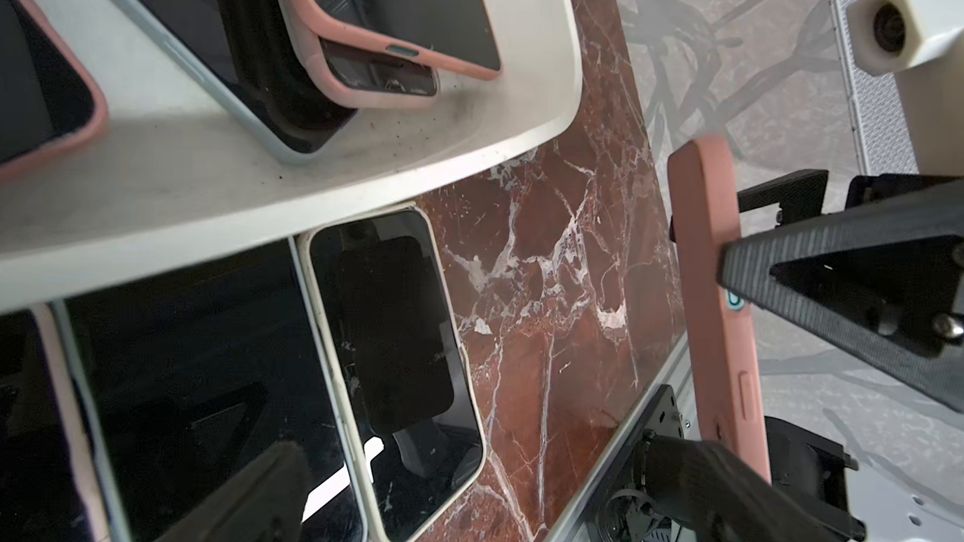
Q: How far apart are the fingertips and the pink-cased phone seen at x=52, y=148?
a) 32.6 centimeters
b) 14.9 centimeters
A: b
Q: Determine if the end effector, advanced 5 centimeters along its pointing direction, would still be short of the white storage box seen at x=174, y=193.
a) Yes
b) No
A: a
Q: can u tell if the white storage box seen at x=174, y=193 is left or right of gripper
a) right
b) left
A: b
Q: For the tool to point directly at the white storage box seen at x=174, y=193, does it move up or down in the camera picture?
a) down
b) up
A: b
